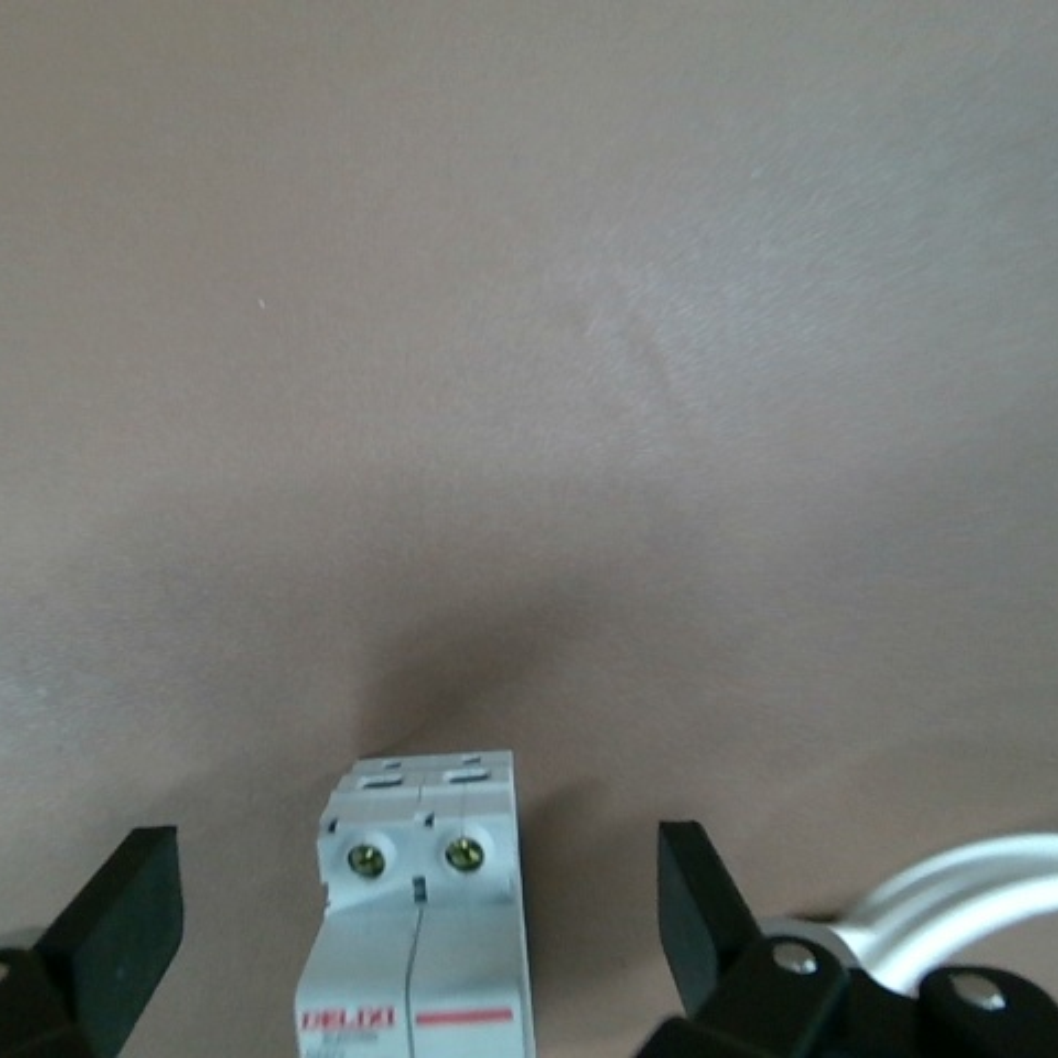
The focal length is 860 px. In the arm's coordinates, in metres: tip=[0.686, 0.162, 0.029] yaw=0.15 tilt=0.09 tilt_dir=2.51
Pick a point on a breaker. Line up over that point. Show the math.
Breaker: pixel (422, 904)
Spot straight below the gripper: (418, 842)
Gap right in the image ≈ 0.002 m
Gap up in the image ≈ -0.007 m
Image right, in the arm's axes = (cos(yaw), sin(yaw)) = (cos(0.15), sin(0.15)) = (0.989, 0.149)
Image up, in the arm's axes = (-sin(yaw), cos(yaw)) = (-0.149, 0.989)
Move = gap right × image right + gap up × image up = 0.002 × (0.989, 0.149) + (-0.007) × (-0.149, 0.989) = (0.003, -0.007) m
Target = tip + move = (0.686, 0.162) + (0.003, -0.007) = (0.689, 0.155) m
Distance to move = √(0.003² + (-0.007)²) = 0.008 m
Lined up already (within 0.02 m)? 0.008 < 0.02, so yes
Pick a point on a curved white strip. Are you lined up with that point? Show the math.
Curved white strip: pixel (1021, 893)
Spot straight below the gripper: (418, 842)
Gap right in the image ≈ 0.126 m
Gap up in the image ≈ -0.020 m
Image right, in the arm's axes = (cos(yaw), sin(yaw)) = (cos(0.15), sin(0.15)) = (0.989, 0.149)
Image up, in the arm's axes = (-sin(yaw), cos(yaw)) = (-0.149, 0.989)
Move = gap right × image right + gap up × image up = 0.126 × (0.989, 0.149) + (-0.020) × (-0.149, 0.989) = (0.128, -0.001) m
Target = tip + move = (0.686, 0.162) + (0.128, -0.001) = (0.814, 0.161) m
Distance to move = √(0.128² + (-0.001)²) = 0.128 m
Lined up (within 0.02 m)? 0.128 ≥ 0.02, so no
